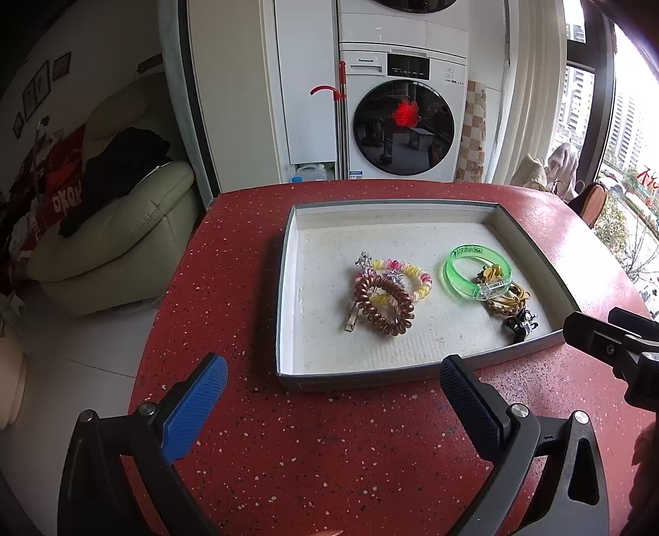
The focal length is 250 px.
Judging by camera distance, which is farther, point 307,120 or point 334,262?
point 307,120

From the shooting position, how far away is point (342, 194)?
38.6cm

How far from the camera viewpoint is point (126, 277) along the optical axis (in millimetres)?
719

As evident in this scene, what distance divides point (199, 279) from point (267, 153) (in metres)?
0.73

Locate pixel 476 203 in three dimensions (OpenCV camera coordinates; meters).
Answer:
(0.197, -0.108, 0.297)

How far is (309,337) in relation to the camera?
21.0cm

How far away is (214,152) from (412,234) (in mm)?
854

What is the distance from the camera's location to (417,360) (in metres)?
0.19

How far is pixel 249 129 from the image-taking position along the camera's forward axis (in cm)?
74.5

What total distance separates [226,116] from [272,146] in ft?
0.69

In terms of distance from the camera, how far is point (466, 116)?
0.96m

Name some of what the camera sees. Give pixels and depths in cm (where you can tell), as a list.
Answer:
- clear green bangle (473, 276)
- black clip (519, 325): 18.2 cm
- red table (329, 453): 14.6 cm
- cream sofa (115, 230)
- pink-and-yellow bead bracelet (414, 278)
- washing machine (404, 123): 97.7 cm

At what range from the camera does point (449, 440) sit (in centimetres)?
14.3

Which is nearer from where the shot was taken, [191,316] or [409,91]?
[191,316]

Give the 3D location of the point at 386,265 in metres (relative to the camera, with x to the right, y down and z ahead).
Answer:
(0.055, -0.017, 0.253)

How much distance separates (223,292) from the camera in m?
0.26

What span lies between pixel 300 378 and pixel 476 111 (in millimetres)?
1433

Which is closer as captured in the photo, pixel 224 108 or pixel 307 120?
pixel 224 108
